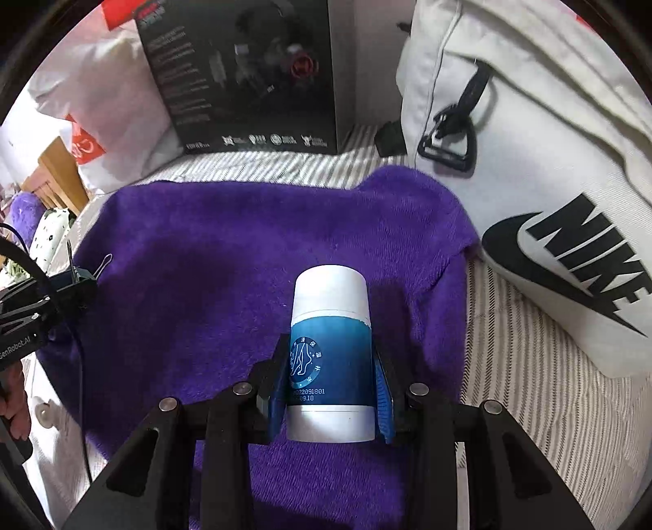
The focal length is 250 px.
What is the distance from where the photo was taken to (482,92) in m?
0.082

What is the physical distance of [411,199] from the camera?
14.1 centimetres

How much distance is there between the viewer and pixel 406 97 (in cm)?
13.1

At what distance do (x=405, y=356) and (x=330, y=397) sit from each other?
63mm

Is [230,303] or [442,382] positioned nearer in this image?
[442,382]

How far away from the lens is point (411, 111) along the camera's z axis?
0.432 feet

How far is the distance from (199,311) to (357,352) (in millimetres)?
116

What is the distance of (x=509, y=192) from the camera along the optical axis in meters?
0.103

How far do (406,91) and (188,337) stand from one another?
0.718 ft

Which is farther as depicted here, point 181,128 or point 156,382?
point 181,128

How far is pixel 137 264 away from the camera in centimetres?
17.7

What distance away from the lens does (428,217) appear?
13.5 cm

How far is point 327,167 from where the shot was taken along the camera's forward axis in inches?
8.92

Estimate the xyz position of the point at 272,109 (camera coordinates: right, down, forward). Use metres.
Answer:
(-0.057, -0.163, 0.197)

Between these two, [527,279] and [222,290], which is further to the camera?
[222,290]

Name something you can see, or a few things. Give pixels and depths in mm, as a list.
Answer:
- blue bottle (330, 351): 90 mm

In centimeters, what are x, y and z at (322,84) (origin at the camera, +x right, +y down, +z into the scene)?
(-0.7, -16.4, 16.7)

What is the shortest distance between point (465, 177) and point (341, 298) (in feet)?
0.325
